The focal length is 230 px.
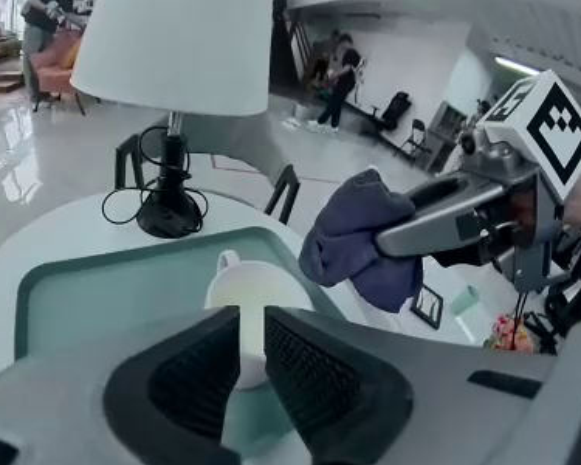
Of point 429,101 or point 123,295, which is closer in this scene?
point 123,295

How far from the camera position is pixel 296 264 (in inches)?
13.44

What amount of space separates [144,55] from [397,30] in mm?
5550

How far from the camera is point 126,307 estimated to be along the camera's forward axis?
212 millimetres

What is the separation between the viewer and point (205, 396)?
80 millimetres

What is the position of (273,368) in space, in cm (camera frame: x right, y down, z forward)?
(-0.7, 6.9, 11.4)

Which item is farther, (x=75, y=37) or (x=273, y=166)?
(x=75, y=37)

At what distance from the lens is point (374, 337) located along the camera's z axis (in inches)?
3.27

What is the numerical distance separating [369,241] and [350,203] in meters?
0.033

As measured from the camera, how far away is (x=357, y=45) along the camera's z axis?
13.665ft

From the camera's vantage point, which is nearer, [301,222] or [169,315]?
[169,315]

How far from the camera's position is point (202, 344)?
0.260ft

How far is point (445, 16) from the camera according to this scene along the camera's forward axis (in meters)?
2.719

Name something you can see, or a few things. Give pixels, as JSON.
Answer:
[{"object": "white mug", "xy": [257, 292]}]

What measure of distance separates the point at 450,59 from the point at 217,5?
193.47 inches

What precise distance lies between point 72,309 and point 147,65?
247mm

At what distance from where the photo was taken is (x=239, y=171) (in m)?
1.779

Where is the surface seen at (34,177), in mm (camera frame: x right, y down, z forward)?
(-1593, -282, 934)
